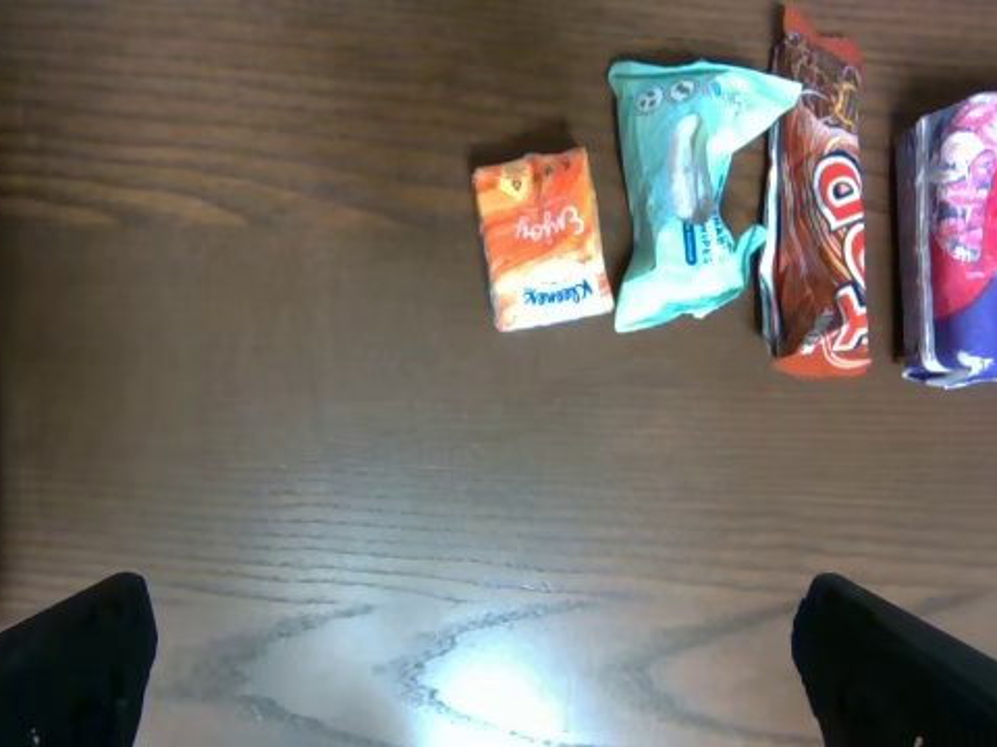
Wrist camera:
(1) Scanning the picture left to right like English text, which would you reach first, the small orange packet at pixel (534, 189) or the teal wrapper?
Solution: the small orange packet
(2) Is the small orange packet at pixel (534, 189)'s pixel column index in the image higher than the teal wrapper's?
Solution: no
